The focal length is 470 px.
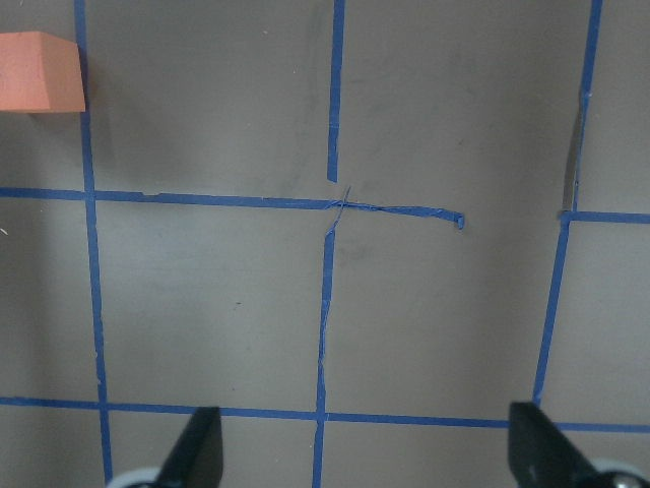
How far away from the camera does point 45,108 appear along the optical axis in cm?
40.2

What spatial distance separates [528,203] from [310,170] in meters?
0.22

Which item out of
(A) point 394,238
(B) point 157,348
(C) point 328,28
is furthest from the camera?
(B) point 157,348

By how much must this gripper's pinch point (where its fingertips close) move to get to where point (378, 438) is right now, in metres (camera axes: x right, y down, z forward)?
(0.047, 0.161, 0.375)

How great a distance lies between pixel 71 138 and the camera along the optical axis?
46.6 centimetres

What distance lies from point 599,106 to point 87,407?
62.4 centimetres

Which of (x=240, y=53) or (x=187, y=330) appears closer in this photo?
(x=240, y=53)

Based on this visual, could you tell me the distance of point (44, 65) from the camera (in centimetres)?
39.8

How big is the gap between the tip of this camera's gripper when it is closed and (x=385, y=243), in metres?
0.33

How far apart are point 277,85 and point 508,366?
0.38m

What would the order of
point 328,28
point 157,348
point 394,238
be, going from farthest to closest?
point 157,348
point 394,238
point 328,28

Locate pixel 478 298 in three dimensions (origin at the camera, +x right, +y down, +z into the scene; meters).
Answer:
(0.160, 0.055, 0.496)

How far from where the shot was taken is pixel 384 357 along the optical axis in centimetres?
51.3

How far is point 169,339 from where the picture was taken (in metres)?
0.51

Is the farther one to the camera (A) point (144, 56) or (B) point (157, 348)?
(B) point (157, 348)

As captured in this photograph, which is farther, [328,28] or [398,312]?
[398,312]

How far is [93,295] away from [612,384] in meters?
0.57

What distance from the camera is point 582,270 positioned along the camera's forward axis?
487 millimetres

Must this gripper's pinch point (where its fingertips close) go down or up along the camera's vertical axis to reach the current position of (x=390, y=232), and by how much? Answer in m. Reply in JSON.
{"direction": "up", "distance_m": 0.071}

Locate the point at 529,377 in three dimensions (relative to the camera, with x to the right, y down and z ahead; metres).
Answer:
(0.222, 0.144, 0.515)

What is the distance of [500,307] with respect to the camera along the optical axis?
0.50 m

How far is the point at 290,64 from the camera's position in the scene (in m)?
0.45

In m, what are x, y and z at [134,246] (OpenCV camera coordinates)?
(-0.199, 0.001, 0.489)

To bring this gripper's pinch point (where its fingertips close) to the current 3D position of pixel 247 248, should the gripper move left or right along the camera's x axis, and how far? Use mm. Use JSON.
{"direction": "left", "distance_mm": 94}

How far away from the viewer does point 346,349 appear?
1.677 ft

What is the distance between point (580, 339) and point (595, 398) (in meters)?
0.07

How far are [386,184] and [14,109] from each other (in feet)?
1.11
